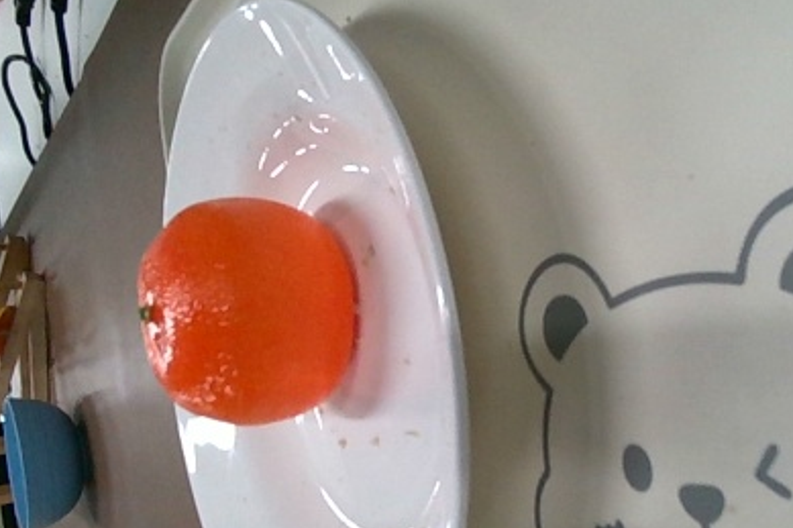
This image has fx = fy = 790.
(1) What's the actual width across the orange at pixel <247, 278> (meters)? Leave out the unit.
Solution: 0.066
(2) I'm wondering how far the orange at pixel <247, 278> is from the plate at pixel <288, 119>. Give it in meters. Leave out the unit.
Solution: 0.065
